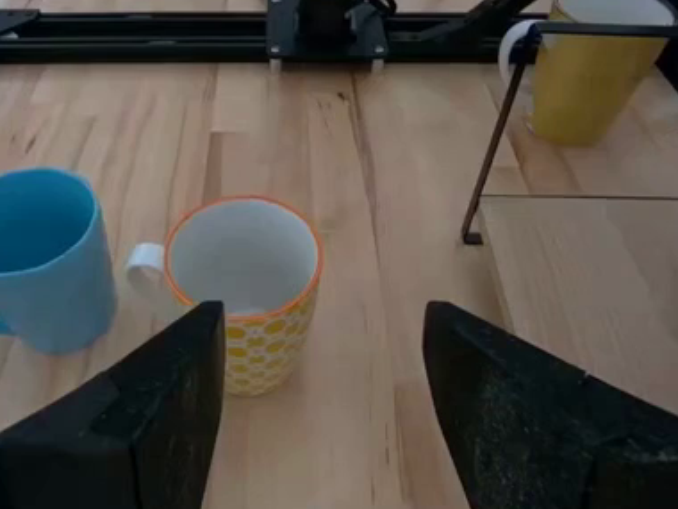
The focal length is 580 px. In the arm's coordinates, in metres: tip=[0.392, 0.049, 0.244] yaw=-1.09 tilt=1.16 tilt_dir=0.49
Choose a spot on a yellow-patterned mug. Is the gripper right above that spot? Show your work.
Yellow-patterned mug: pixel (245, 288)
Going straight down, the gripper lands: below the picture
Gap right in the picture ≈ -0.036 m
Gap up in the picture ≈ 0.158 m
Picture right, in the arm's axes = (cos(yaw), sin(yaw)) = (cos(-1.09), sin(-1.09)) = (0.462, -0.887)
Picture up, in the arm's axes = (-sin(yaw), cos(yaw)) = (0.887, 0.462)
Move = gap right × picture right + gap up × picture up = -0.036 × (0.462, -0.887) + 0.158 × (0.887, 0.462) = (0.124, 0.105) m
Goal = tip + move = (0.392, 0.049) + (0.124, 0.105) = (0.516, 0.154) m
Length of the move = √(0.124² + 0.105²) = 0.162 m
Lined up (within 0.02 m)? 0.162 ≥ 0.02, so no
